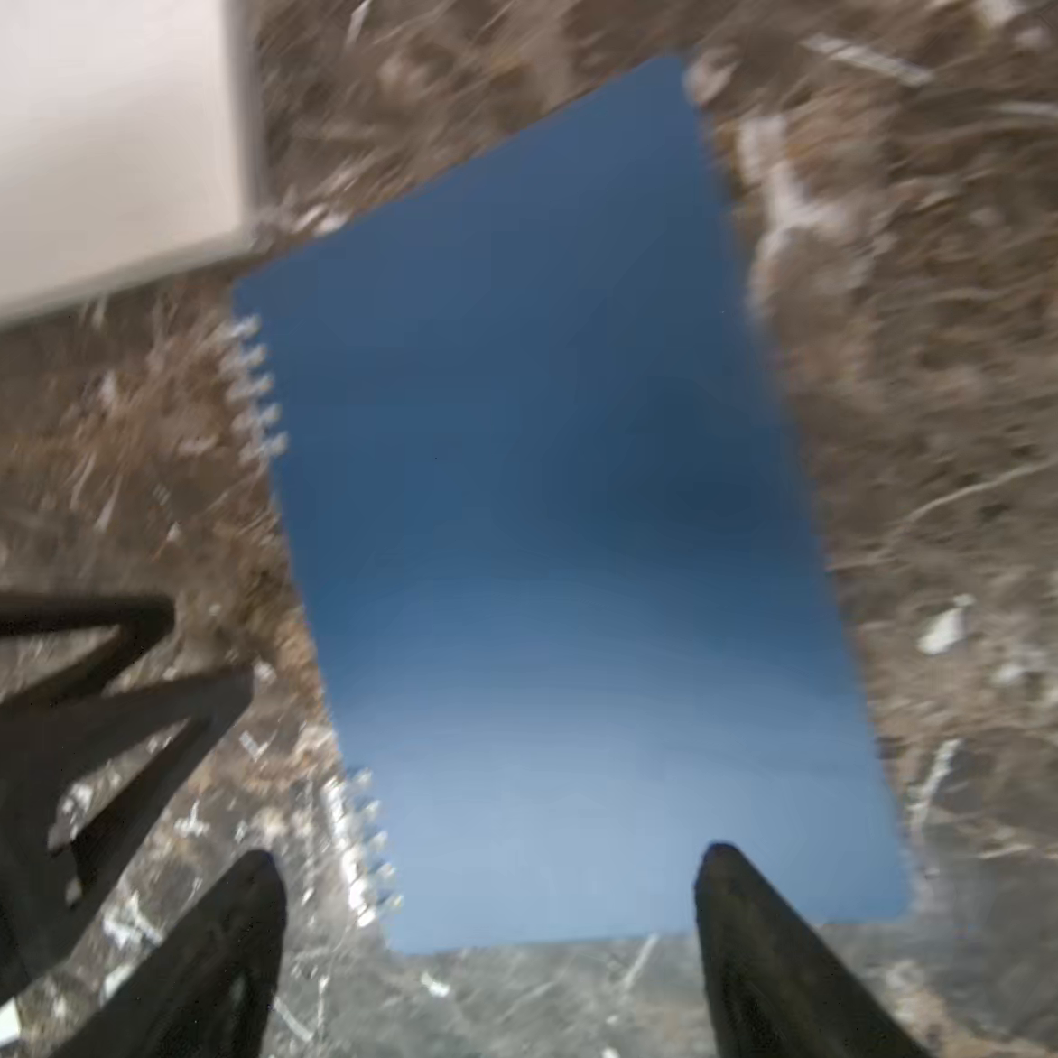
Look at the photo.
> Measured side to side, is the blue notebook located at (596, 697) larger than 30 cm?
No.
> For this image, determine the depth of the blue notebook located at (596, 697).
Close to 0.179 m.
